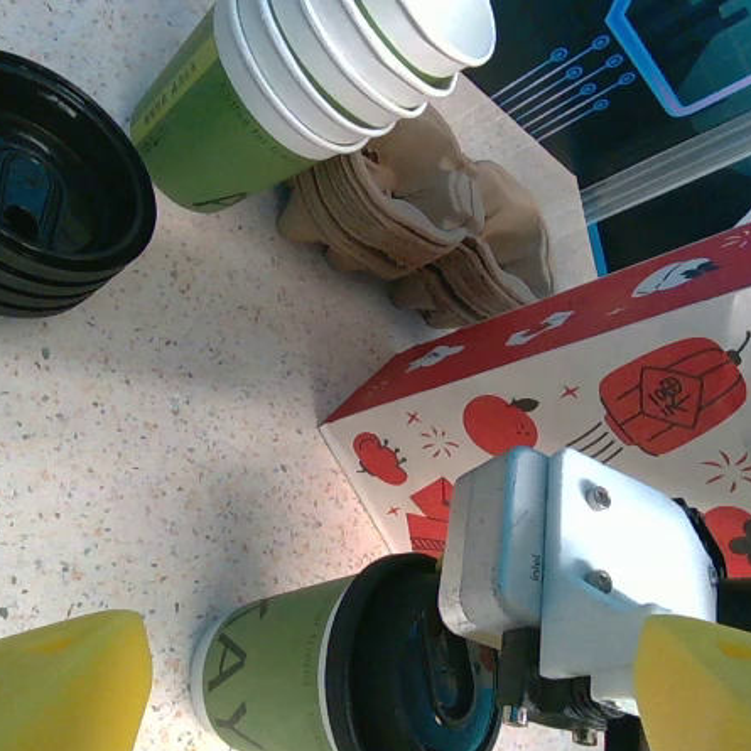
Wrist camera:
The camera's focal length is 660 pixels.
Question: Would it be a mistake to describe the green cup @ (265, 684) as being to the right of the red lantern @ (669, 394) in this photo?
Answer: yes

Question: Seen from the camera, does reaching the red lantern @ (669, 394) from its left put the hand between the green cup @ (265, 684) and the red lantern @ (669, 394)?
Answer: yes

